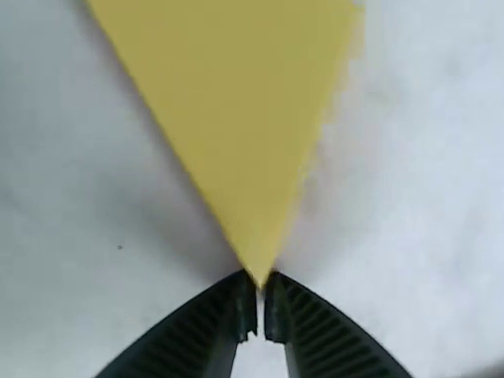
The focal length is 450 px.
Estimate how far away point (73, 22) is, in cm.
10.0
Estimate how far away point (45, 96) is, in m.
0.105
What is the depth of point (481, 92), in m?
0.108
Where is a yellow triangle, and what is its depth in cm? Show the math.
Location: (234, 64)
Opposite edges: (165, 135), (356, 22)
Size in the image = sqrt((356 - 165)**2 + (135 - 22)**2) = 222 px
Real size ~ 5.1 cm
Distance = focal length * real size / size in the image = 450 * 5.1 / 222 = 10.3 cm
